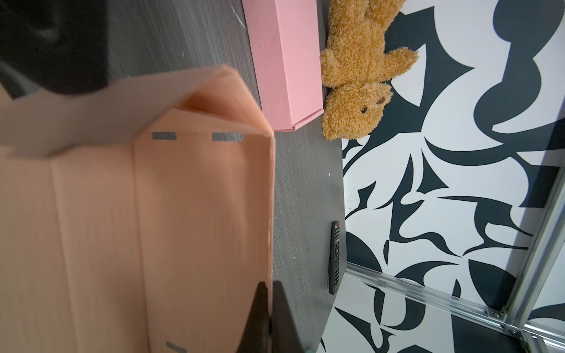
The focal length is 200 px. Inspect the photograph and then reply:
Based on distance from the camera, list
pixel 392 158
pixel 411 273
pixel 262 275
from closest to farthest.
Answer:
1. pixel 262 275
2. pixel 392 158
3. pixel 411 273

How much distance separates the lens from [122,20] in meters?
0.131

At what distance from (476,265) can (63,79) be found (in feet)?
2.686

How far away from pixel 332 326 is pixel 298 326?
11.72 inches

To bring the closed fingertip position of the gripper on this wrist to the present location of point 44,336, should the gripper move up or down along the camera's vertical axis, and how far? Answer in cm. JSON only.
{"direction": "down", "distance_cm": 2.8}

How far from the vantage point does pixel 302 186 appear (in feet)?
1.200

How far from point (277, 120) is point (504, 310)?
0.795m

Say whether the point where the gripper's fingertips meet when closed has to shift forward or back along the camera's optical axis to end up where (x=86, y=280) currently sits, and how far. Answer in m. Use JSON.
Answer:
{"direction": "forward", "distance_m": 0.024}

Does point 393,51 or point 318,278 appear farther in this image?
point 318,278

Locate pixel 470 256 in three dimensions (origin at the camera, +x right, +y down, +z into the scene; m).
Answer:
(0.541, 0.197, 0.530)

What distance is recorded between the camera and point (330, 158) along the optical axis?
1.578ft

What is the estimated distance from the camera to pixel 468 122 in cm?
42.7

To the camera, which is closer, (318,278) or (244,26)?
(244,26)

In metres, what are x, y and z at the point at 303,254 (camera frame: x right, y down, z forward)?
(0.068, 0.143, 0.395)

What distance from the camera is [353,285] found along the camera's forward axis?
2.343ft

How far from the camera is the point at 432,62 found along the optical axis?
0.417m

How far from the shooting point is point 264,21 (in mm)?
206

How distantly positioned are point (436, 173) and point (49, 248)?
2.181 ft

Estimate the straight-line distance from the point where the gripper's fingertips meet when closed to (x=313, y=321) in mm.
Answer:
479

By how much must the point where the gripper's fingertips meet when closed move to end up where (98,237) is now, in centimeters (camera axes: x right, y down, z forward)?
(-10.5, -1.6, 2.9)

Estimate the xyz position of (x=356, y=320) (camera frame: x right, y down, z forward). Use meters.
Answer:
(0.273, 0.419, 0.620)

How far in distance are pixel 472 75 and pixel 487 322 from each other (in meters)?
0.611

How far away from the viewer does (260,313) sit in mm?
72

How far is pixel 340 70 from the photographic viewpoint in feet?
1.223

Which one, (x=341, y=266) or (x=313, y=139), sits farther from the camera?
(x=341, y=266)

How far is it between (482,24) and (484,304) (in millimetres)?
665

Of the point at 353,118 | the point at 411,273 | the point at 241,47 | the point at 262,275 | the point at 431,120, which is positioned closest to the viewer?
the point at 262,275
